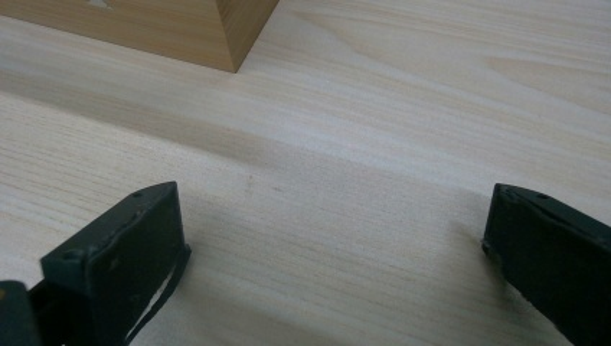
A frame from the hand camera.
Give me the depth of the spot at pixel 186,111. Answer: 12.2cm.
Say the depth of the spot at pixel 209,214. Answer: 10.3cm.
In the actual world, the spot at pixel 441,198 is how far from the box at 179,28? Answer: 11.4cm.
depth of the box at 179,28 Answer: 11.9cm.
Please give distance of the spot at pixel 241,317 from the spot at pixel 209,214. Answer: 3.4cm.
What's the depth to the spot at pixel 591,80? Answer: 12.9cm.
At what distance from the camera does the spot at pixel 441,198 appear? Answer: 10.5cm.
